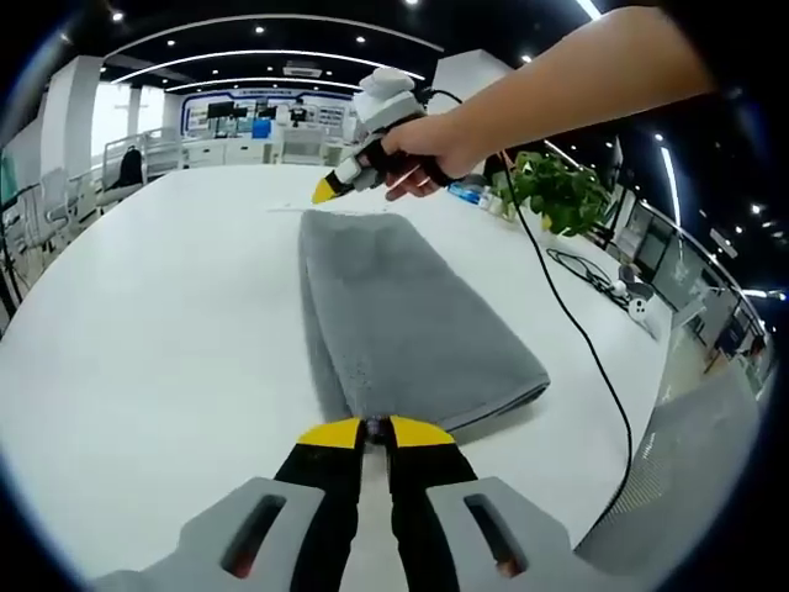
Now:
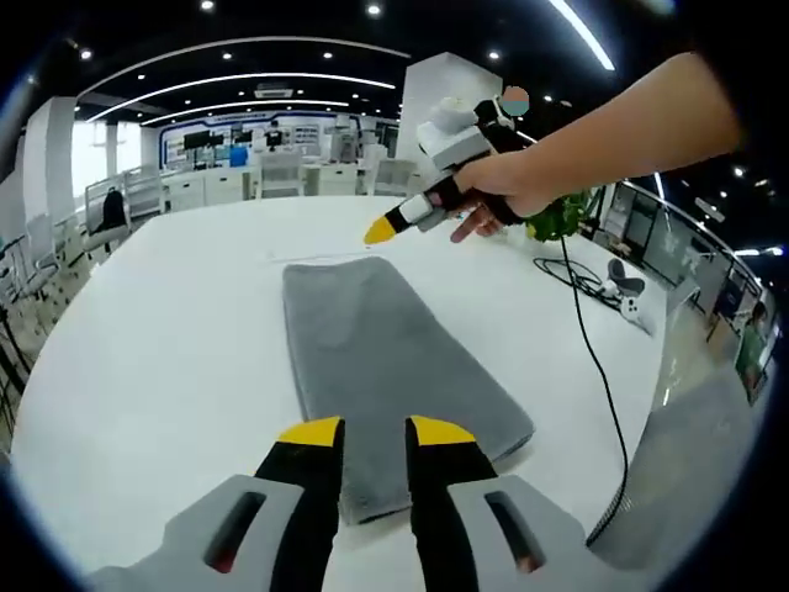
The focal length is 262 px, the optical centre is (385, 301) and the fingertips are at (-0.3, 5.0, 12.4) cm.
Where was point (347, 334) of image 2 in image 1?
[364, 270]
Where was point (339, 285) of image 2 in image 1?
[358, 229]
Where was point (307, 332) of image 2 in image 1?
[326, 265]
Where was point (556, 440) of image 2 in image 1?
[564, 415]
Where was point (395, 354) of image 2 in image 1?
[407, 290]
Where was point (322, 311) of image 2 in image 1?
[341, 249]
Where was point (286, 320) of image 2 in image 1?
[303, 256]
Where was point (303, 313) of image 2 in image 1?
[323, 249]
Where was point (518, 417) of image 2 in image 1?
[530, 363]
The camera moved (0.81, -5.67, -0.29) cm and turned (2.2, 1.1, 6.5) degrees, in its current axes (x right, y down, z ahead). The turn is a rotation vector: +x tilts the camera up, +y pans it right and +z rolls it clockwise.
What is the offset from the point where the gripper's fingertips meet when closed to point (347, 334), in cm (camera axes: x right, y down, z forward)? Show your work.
Match in image 1: (364, 270)
Lens distortion: small
Without the rotation = (364, 270) rotated by (-2.2, -1.1, -6.5) degrees = (356, 283)
Disparity in y = 283 − 334 = -51 px
Pixels from centre = 283 − 301 = -18 px
Depth = (focal length × move down − pixels from centre × move ahead) ÷ disparity = (262 × (-5.67) − (-18) × (-0.29)) ÷ (-51) = (-1485.54 − 5.22) ÷ (-51) = -1490.76 ÷ (-51) = 29.2 cm
Right of the camera ≈ -4.4 cm
Down from the camera ≈ 3.8 cm
Offset = (right, down, depth) − fingertips = (-4.4, 3.8, 29.2) − (-0.3, 5.0, 12.4) = (-4.1, -1.2, 16.8) cm
Between the fingers? no
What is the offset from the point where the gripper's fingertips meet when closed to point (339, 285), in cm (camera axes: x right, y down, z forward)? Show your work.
Match in image 1: (358, 229)
Lens distortion: small
Without the rotation = (358, 229) rotated by (-2.2, -1.1, -6.5) degrees = (346, 243)
Disparity in y = 243 − 285 = -42 px
Pixels from centre = 243 − 301 = -58 px
Depth = (focal length × move down − pixels from centre × move ahead) ÷ disparity = (262 × (-5.67) − (-58) × (-0.29)) ÷ (-42) = (-1485.54 − 16.82) ÷ (-42) = -1502.36 ÷ (-42) = 35.8 cm
Right of the camera = (x − centre x) × depth ÷ focal length = (339 − 385) × 35.8 ÷ 262 = -6.3 cm
Down from the camera = (y − centre y) × depth ÷ focal length = (285 − 301) × 35.8 ÷ 262 = -2.2 cm
Offset = (right, down, depth) − fingertips = (-6.3, -2.2, 35.8) − (-0.3, 5.0, 12.4) = (-6.0, -7.2, 23.4) cm
Between the fingers? no
